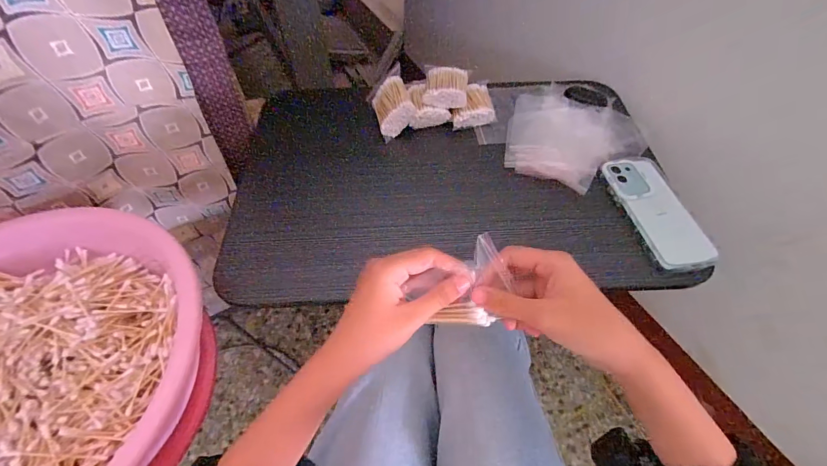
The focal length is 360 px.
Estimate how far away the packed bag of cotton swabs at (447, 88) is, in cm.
54.0
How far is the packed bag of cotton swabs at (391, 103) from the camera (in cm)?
53.7
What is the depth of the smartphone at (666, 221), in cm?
44.8
